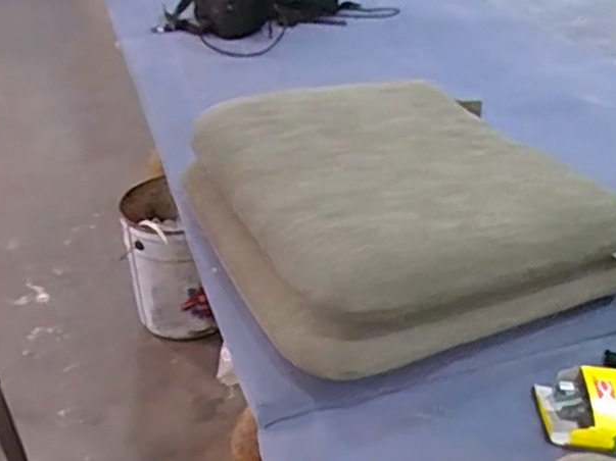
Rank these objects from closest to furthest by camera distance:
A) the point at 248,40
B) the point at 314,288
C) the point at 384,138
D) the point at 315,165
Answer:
the point at 314,288
the point at 315,165
the point at 384,138
the point at 248,40

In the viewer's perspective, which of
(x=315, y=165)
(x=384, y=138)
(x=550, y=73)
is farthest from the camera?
(x=550, y=73)

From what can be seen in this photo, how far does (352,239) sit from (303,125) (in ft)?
0.821

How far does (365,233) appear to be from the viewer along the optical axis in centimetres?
61.0

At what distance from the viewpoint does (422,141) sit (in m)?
0.798

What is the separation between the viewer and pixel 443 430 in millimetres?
610

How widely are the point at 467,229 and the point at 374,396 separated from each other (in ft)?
0.605

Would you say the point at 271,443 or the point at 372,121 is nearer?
the point at 271,443

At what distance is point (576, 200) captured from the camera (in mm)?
689

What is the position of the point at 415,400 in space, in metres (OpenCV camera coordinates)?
(0.104, 0.164, 0.638)

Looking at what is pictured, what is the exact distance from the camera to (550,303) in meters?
0.678

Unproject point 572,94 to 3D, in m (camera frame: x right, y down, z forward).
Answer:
(0.496, -0.256, 1.228)

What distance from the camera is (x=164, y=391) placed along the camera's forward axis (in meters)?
1.662

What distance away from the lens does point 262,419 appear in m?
0.622

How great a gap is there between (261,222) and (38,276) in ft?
5.401

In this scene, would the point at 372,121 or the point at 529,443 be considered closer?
the point at 529,443

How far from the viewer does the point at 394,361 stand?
62.7cm

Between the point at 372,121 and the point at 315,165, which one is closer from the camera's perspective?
the point at 315,165

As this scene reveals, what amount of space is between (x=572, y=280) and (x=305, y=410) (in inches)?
11.99

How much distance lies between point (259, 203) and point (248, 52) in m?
0.907

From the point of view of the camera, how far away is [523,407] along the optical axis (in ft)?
2.093

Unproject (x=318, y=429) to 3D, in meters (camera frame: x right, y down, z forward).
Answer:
(0.010, 0.185, 0.616)

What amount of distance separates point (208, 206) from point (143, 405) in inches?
39.91
